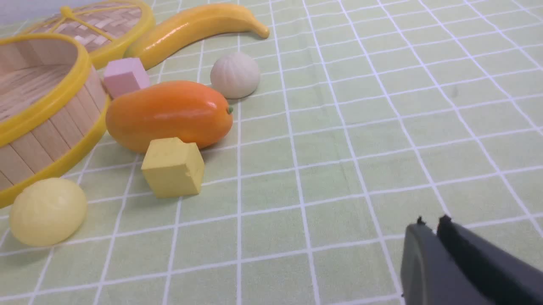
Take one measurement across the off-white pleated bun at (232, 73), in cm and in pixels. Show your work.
True size ~ 5.0 cm
Edge pixels: (216, 61), (255, 90)
Apparent size = sqrt((255 - 216)**2 + (90 - 61)**2) = 49 px
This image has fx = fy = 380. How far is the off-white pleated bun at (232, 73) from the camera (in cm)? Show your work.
Distance = focal length * true size / apparent size = 380 * 5.0 / 49 = 38.8 cm
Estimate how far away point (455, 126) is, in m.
0.33
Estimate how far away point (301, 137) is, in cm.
35.4
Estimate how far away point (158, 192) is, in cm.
32.2
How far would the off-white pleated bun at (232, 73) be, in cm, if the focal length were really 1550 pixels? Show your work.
Distance = focal length * true size / apparent size = 1550 * 5.0 / 49 = 158.2 cm
